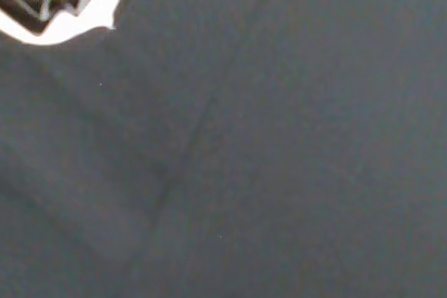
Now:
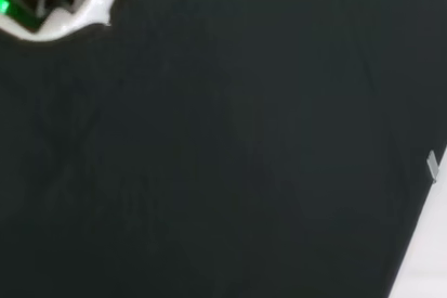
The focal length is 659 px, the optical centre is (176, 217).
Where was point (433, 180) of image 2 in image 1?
out of view
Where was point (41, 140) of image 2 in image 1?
[143, 171]
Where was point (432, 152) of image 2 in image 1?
out of view
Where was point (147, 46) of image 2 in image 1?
[232, 59]
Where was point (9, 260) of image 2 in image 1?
out of view
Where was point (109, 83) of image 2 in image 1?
[201, 104]
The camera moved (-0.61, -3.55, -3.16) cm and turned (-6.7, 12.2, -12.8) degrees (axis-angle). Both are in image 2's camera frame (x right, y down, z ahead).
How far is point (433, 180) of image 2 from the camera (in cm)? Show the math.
Match in image 1: out of view, so can't triangulate
Depth by eye ≈ 90.7 cm
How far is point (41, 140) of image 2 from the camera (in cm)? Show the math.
Match in image 1: (143, 171)
Lens distortion: small
Without the rotation = (143, 171) rotated by (6.7, -12.2, 12.8) degrees = (19, 67)
Shift in y = 67 − 140 = -73 px
Pixels from centre = 67 − 217 = -150 px
Depth = (focal length × move down − pixels from centre × move ahead) / shift = (659 × (-3.55) − (-150) × (-3.16)) / (-73) = (-2339.45 − 474) / (-73) = -2813.45 / (-73) = 38.5 cm
